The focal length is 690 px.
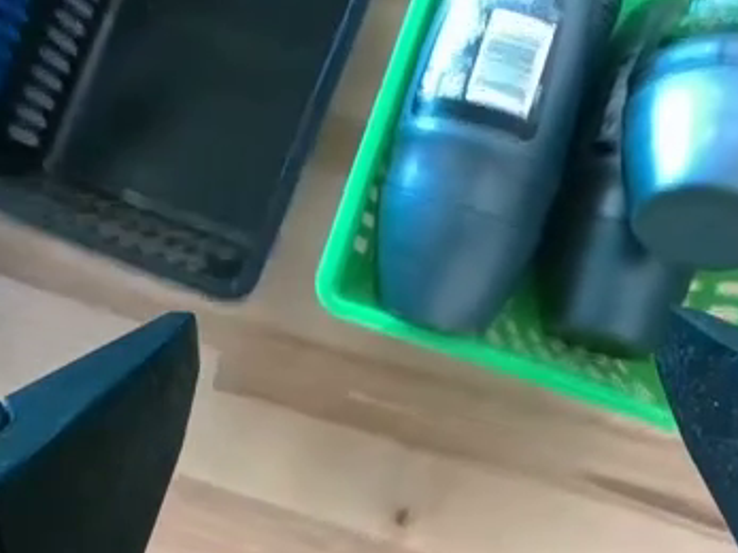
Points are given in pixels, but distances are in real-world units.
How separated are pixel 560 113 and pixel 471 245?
0.040m

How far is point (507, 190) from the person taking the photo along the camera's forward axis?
0.544ft

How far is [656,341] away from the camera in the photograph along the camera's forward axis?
0.190 m

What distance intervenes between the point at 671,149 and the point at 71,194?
184 mm

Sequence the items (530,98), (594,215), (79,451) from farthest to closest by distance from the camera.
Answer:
1. (594,215)
2. (530,98)
3. (79,451)

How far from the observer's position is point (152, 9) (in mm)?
244

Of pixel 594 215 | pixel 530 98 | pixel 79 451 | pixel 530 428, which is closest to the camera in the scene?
pixel 79 451

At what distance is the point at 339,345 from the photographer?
23.8 centimetres

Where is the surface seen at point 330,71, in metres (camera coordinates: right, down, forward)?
(-0.010, -0.056, 0.187)

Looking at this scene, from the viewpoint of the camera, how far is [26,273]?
24.8cm

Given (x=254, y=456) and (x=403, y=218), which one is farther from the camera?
(x=254, y=456)

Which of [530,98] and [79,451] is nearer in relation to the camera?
[79,451]

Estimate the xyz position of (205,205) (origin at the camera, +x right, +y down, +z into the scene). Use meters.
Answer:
(-0.057, -0.025, 0.240)

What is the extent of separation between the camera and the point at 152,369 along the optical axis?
0.089m

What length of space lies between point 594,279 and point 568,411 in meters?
0.061

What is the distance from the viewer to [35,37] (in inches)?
8.72

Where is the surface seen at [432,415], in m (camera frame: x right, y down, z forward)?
(0.022, 0.047, 0.235)

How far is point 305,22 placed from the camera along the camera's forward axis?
239 mm

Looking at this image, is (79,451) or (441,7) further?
(441,7)

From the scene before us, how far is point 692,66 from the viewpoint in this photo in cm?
15.4

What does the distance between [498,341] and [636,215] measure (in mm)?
51

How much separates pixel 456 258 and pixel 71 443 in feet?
0.374

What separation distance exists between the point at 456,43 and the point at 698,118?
5.9 cm
